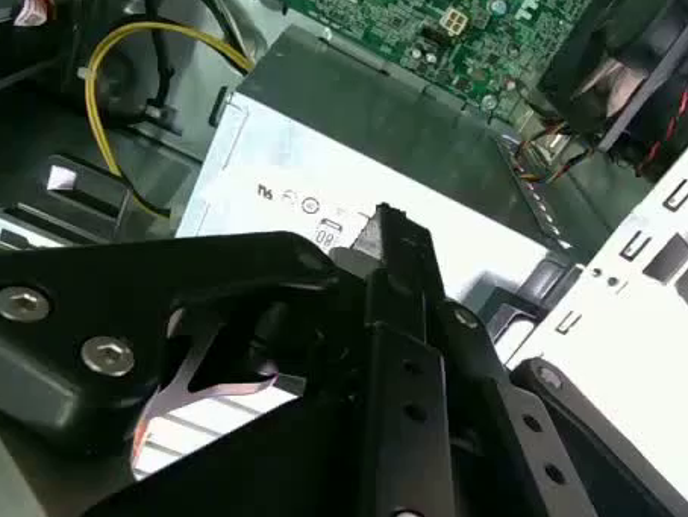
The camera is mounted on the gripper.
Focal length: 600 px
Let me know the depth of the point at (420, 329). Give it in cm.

Looks like 11.0 cm.

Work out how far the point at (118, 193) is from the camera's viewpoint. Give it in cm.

It's roughly 22.9 cm from the lens.

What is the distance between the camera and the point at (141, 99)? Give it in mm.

Roughly 361 mm.

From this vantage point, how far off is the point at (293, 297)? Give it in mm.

Roughly 112 mm from the viewpoint.

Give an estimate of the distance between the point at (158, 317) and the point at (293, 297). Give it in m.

The distance is about 0.031 m.

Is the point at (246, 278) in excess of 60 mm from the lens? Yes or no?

yes

